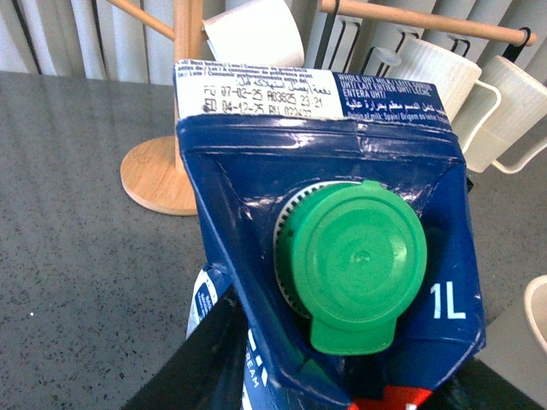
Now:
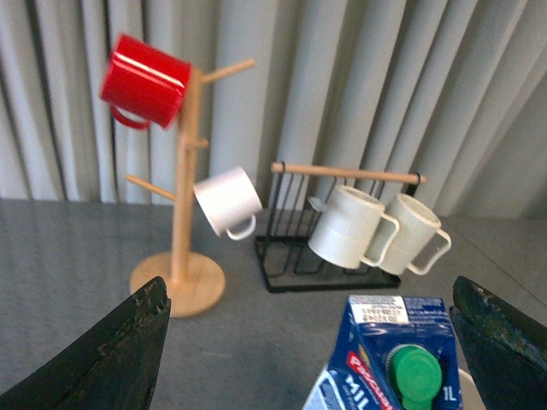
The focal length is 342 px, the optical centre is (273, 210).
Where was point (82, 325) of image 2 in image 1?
[55, 221]
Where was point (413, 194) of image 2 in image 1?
[513, 61]
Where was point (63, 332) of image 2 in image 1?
[28, 228]
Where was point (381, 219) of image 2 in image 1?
[474, 88]
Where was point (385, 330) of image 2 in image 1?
moved
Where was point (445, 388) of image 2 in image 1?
moved
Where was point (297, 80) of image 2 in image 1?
out of view
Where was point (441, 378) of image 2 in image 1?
moved
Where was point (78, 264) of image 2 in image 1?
[52, 146]
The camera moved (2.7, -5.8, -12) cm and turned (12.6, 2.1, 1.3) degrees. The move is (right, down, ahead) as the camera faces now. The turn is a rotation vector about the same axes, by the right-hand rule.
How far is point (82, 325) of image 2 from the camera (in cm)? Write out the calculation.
In image 1: (55, 221)
Lens distortion: small
Without the rotation = (55, 221) rotated by (-12.6, -2.1, -1.3) degrees = (30, 305)
Shift in x = 30 - 82 = -52 px
Pixels from centre = 30 - 273 = -243 px
Depth = (focal length · move right - pixels from centre · move ahead) / shift = (342 · 2.7 - (-243) · (-12)) / (-52) = (923.4 - 2916) / (-52) = -1992.6 / (-52) = 38.3 cm
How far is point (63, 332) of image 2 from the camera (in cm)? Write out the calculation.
In image 1: (28, 228)
Lens distortion: small
Without the rotation = (28, 228) rotated by (-12.6, -2.1, -1.3) degrees = (0, 313)
Shift in x = 0 - 63 = -63 px
Pixels from centre = 0 - 273 = -273 px
Depth = (focal length · move right - pixels from centre · move ahead) / shift = (342 · 2.7 - (-273) · (-12)) / (-63) = (923.4 - 3276) / (-63) = -2352.6 / (-63) = 37.3 cm
